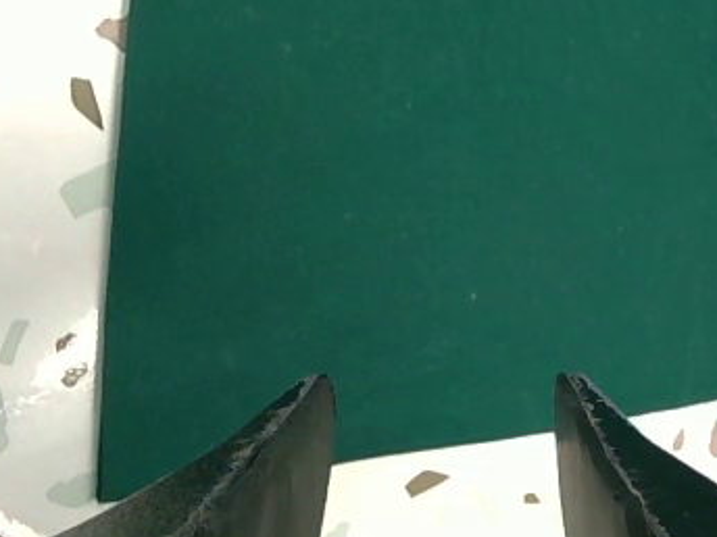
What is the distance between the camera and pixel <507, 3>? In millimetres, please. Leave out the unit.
267
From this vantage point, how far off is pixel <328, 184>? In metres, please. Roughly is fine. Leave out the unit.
0.24
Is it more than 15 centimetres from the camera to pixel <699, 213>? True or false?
True
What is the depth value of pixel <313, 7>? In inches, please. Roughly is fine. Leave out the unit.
9
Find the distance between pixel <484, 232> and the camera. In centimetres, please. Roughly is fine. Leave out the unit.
27
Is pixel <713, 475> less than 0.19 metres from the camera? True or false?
False
